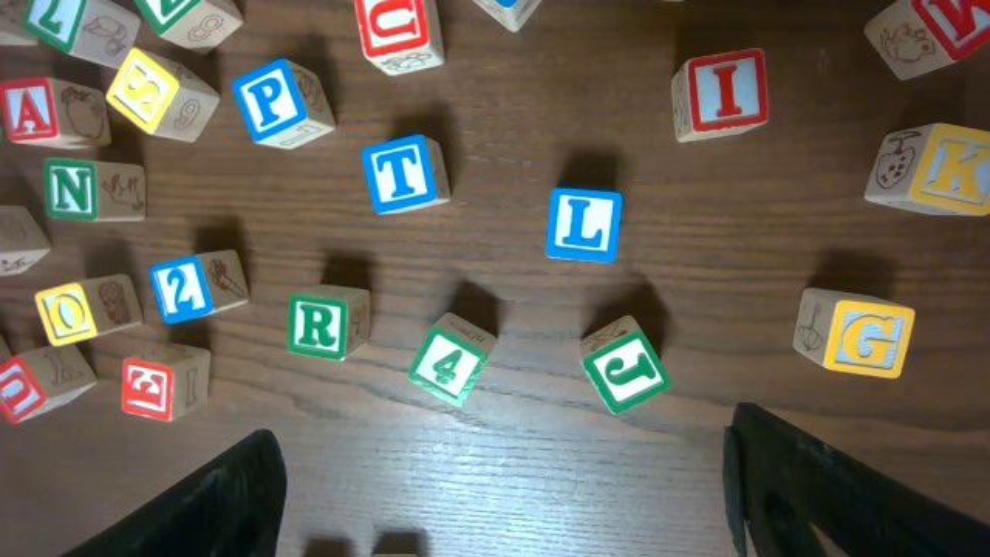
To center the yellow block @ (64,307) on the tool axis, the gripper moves 9 inches to the left and 2 inches down.
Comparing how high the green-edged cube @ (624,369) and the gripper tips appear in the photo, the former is higher.
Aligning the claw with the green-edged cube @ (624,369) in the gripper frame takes 2 inches to the right and 2 inches down.
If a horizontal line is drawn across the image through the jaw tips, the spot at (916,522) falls below it.
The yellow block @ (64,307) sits 10 inches from the camera.
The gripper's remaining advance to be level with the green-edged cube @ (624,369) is 4 inches.
